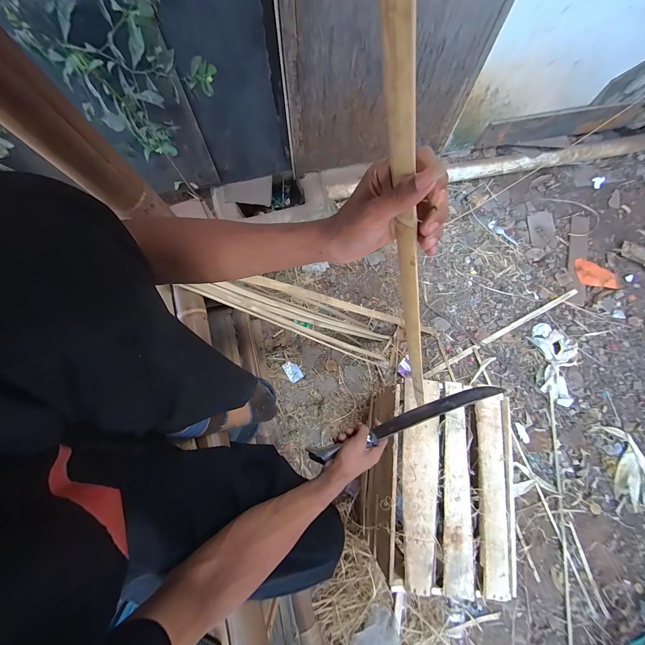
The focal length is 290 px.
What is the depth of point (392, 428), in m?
0.55
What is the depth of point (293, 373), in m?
1.21
